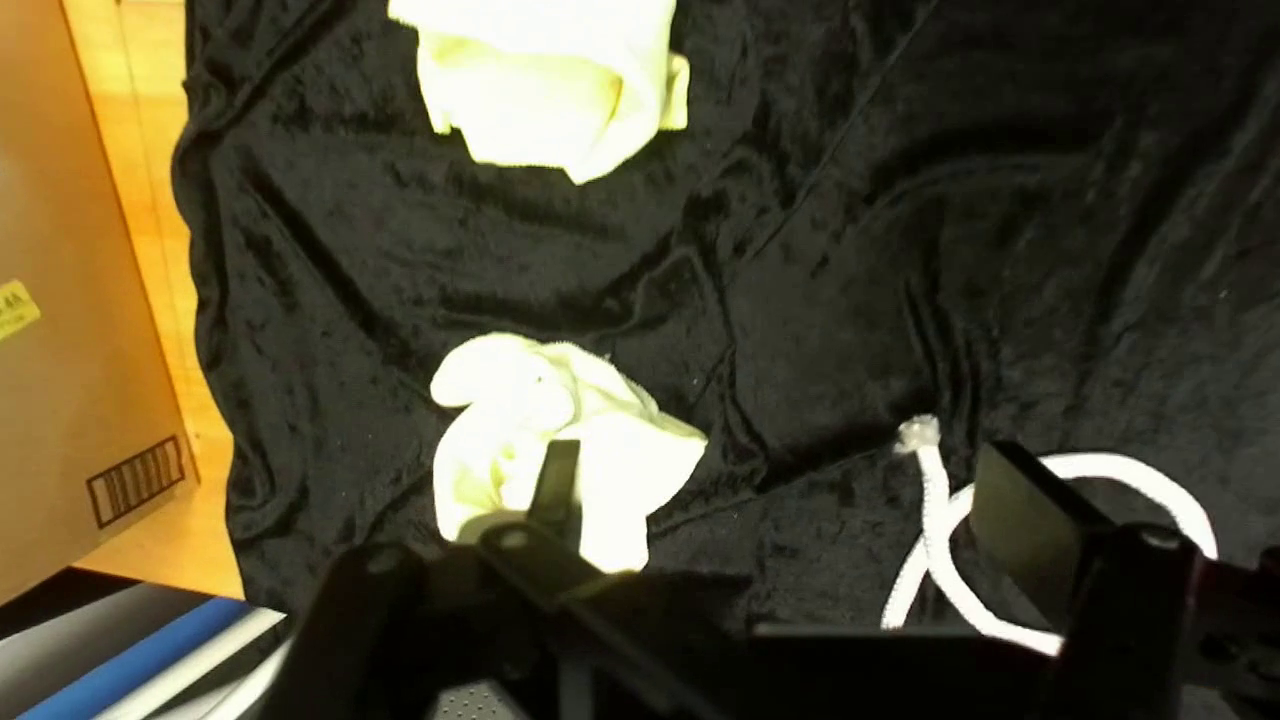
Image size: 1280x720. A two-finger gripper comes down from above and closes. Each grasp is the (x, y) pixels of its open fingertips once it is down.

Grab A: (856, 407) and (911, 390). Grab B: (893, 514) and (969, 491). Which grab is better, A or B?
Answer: B

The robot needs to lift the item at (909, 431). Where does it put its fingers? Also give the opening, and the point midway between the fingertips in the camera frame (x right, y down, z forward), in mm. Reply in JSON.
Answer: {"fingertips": [[901, 528], [964, 513]], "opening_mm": 38, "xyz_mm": [178, 97, 453]}

